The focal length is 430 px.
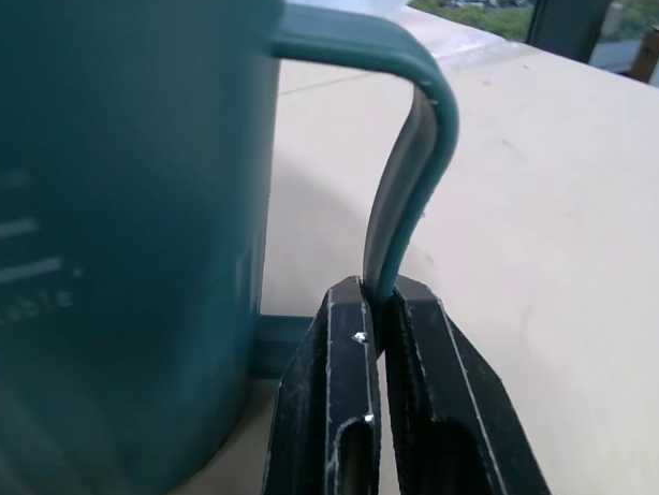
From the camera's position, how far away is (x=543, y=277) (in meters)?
0.142

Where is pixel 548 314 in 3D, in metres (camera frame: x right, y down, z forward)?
(0.068, 0.021, 0.130)

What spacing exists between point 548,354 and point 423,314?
0.067m

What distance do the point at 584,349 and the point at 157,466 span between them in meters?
0.114

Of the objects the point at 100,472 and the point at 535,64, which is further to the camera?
the point at 535,64

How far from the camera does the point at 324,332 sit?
69 millimetres

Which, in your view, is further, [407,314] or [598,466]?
[598,466]

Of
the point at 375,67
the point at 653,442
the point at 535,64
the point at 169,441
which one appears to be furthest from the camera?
the point at 535,64

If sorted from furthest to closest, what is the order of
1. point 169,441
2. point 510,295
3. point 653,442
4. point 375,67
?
point 510,295
point 653,442
point 169,441
point 375,67

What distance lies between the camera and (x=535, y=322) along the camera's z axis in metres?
0.128

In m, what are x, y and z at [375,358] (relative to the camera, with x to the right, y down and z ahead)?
(0.007, 0.017, 0.066)

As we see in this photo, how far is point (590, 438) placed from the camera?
101 millimetres

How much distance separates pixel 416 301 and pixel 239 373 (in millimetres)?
40

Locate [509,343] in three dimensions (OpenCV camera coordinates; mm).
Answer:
(52, 28, 122)

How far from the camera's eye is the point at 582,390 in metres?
0.111

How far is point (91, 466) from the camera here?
7.5 cm

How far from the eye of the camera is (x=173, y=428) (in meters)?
0.077

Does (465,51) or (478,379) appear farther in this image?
(465,51)

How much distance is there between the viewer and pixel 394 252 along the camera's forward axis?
0.248ft

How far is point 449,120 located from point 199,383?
6.1cm

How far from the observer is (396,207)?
7.1 cm

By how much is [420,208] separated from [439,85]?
0.020 m

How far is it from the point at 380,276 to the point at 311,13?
0.147ft
